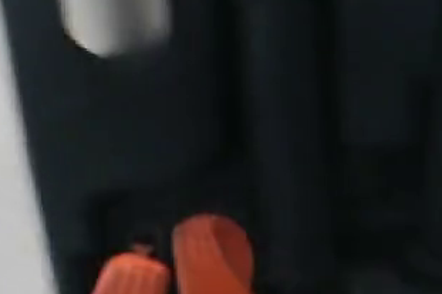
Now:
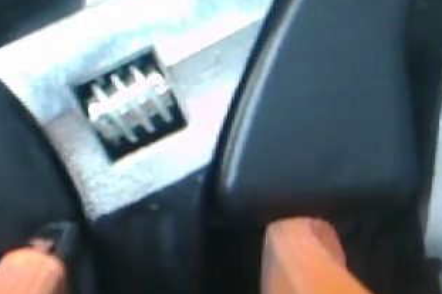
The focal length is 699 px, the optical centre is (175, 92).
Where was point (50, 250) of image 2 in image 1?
on the gripper
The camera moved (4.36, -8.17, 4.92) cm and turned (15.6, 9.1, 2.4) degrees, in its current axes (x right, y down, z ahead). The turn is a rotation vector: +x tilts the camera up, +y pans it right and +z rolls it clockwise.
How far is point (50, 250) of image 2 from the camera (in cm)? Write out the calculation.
Same point in image 1: it moves with the camera, so can't triangulate
Estimated depth: about 10.3 cm
